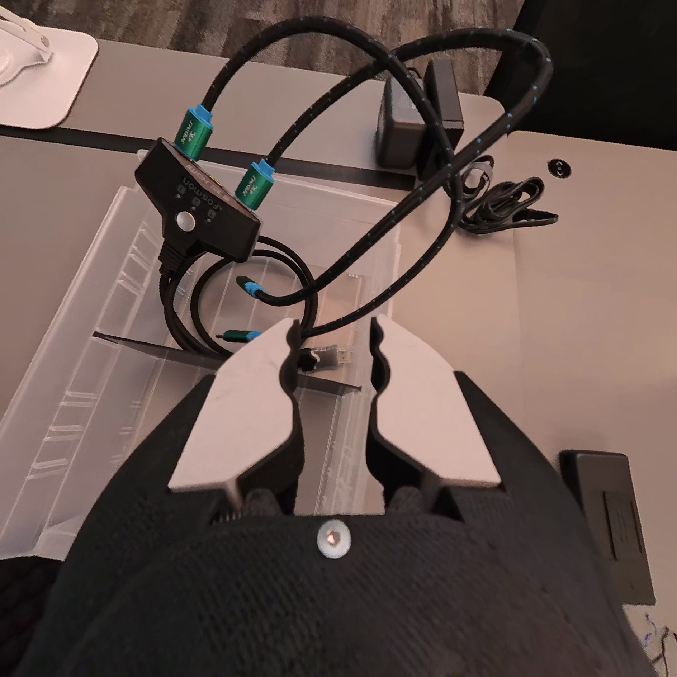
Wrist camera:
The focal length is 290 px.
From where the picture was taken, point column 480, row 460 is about 67 millimetres away.
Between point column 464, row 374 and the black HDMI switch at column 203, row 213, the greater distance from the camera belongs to the black HDMI switch at column 203, row 213.
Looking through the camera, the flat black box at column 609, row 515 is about 280 millimetres away.
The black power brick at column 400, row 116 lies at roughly 305 millimetres from the camera.
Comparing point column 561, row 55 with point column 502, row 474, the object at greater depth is point column 561, row 55.
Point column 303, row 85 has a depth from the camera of 390 millimetres.
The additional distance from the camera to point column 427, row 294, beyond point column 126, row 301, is 90 millimetres.
